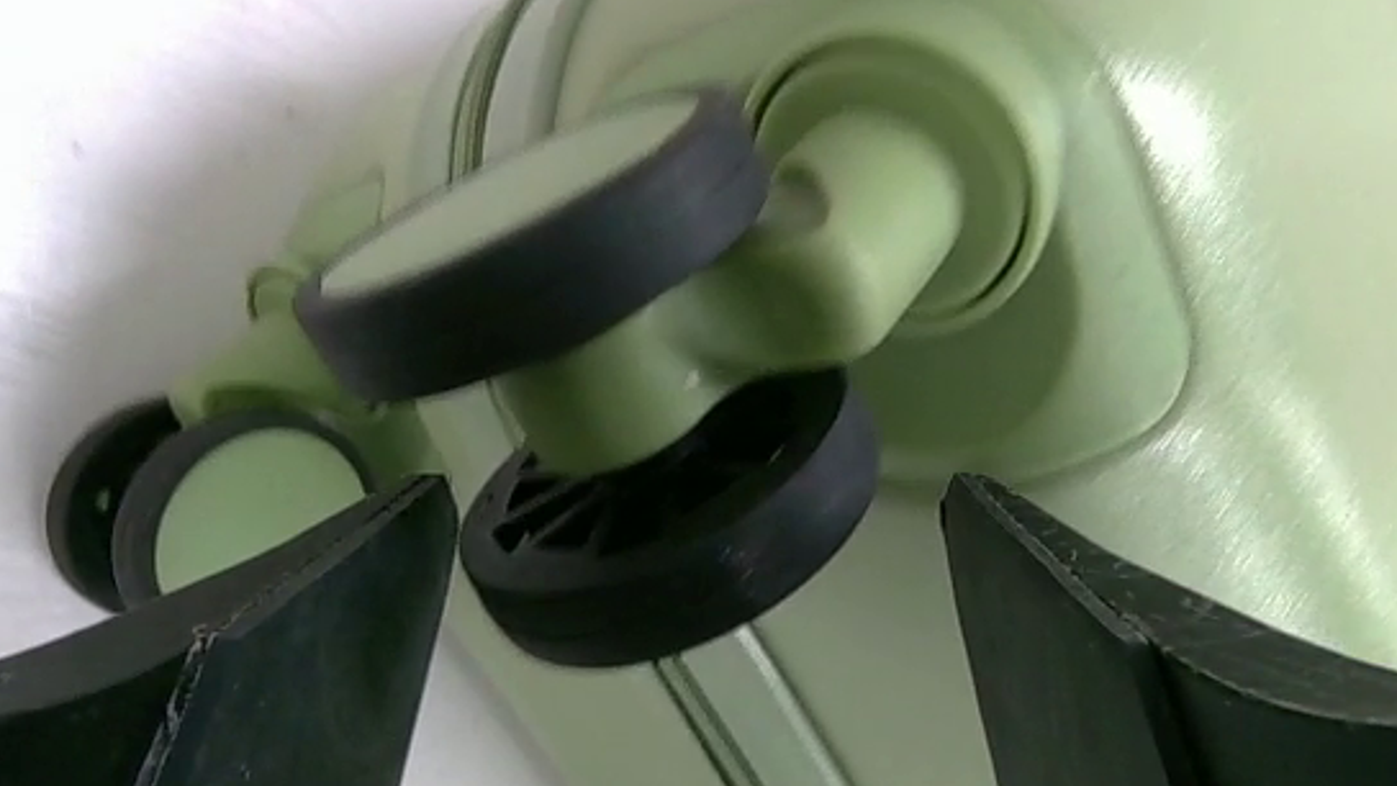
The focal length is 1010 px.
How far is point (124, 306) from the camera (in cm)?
23.5
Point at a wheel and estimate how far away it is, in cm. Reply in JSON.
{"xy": [579, 594], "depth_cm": 14.4}
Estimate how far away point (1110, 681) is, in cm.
8.5
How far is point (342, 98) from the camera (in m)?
0.288
